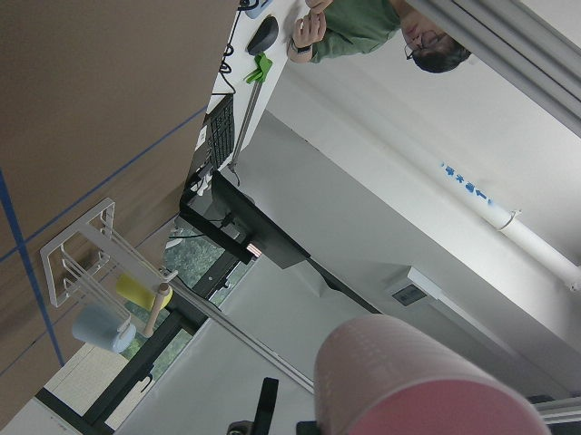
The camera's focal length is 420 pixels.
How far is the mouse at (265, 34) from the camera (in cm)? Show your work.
Physical size ≈ 9.8 cm
Endpoints: (254, 54), (275, 19)
Size in pixels = √((275 - 254)² + (54 - 19)²) = 41 px
Depth = focal length × physical size / size in pixels = 420 × 9.8 / 41 = 100.4 cm
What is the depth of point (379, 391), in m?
0.165
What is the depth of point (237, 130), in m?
1.524
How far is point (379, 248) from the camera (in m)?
2.693
